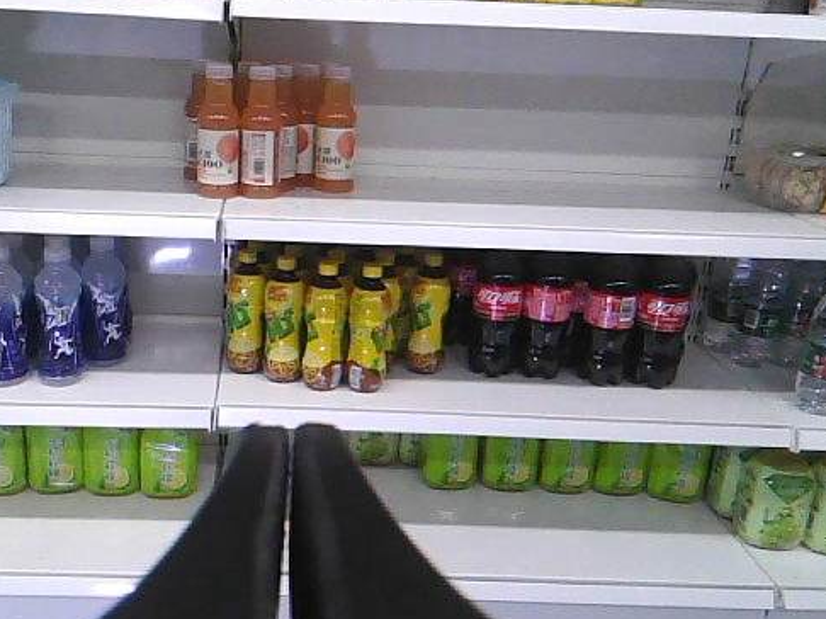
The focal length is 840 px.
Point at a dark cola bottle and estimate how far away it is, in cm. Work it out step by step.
Position in the image: (500, 286)
Edge pixels: (473, 311), (519, 316)
Size in pixels = √((519 - 473)² + (316 - 311)²) = 46 px
Physical size ≈ 7.2 cm
Distance = focal length × physical size / size in pixels = 840 × 7.2 / 46 = 131.5 cm
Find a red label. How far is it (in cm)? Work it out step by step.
Position in the image: (665, 315)
Edge pixels: (638, 311), (689, 316)
Size in pixels = √((689 - 638)² + (316 - 311)²) = 51 px
Physical size ≈ 8.0 cm
Distance = focal length × physical size / size in pixels = 840 × 8.0 / 51 = 131.8 cm
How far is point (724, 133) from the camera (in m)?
1.49
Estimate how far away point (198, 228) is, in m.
1.17
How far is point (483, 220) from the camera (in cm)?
122.2
